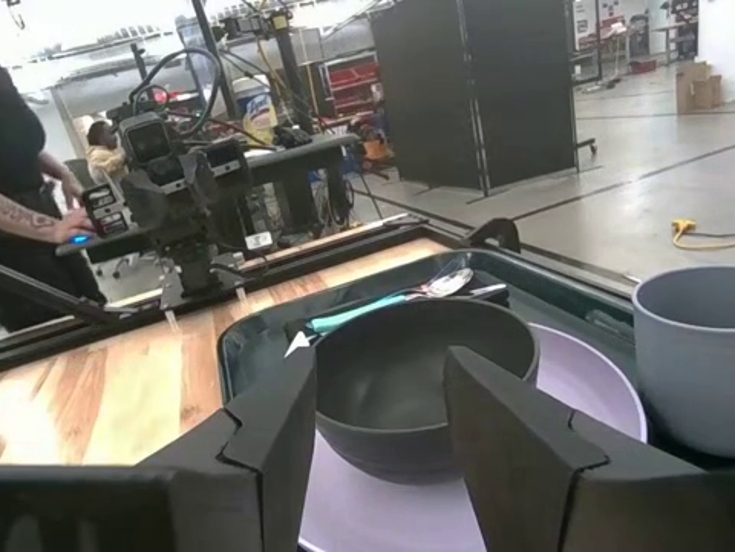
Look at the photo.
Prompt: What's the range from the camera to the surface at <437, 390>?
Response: 36.1 cm or so.

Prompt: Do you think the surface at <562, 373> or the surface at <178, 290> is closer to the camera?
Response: Closer: the surface at <562, 373>

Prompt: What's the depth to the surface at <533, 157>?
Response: That's 402.7 cm.

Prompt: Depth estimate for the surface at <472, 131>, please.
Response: Its depth is about 386.4 cm.

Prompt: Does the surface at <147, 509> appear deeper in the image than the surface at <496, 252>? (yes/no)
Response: no

